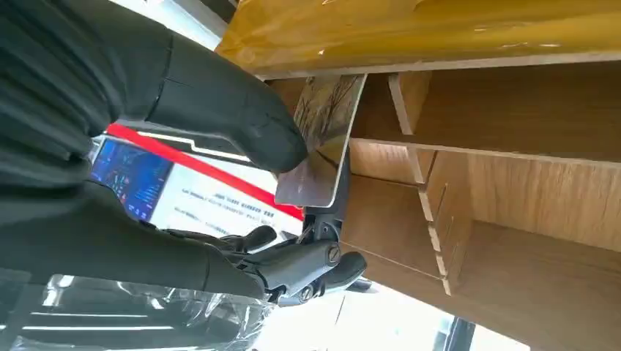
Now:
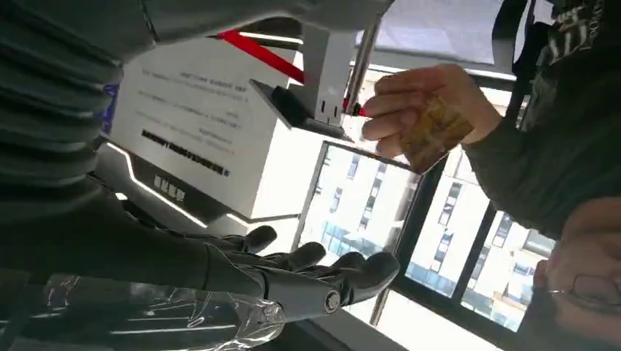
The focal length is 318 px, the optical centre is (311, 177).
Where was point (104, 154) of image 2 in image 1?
hidden
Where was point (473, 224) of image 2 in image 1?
out of view
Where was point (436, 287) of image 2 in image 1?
out of view
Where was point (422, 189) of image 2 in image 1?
[457, 334]
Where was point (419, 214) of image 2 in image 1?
out of view
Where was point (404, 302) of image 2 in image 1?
out of view
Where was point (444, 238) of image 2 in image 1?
out of view
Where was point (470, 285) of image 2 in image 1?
out of view
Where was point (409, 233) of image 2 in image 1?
out of view
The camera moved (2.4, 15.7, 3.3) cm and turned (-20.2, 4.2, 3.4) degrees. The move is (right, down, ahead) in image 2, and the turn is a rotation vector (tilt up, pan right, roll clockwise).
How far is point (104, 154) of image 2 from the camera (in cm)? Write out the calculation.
Same point in image 1: hidden, so can't triangulate
Depth ≈ 444.4 cm
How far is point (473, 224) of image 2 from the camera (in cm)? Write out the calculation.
Same point in image 1: out of view, so can't triangulate
Depth ≈ 309.0 cm
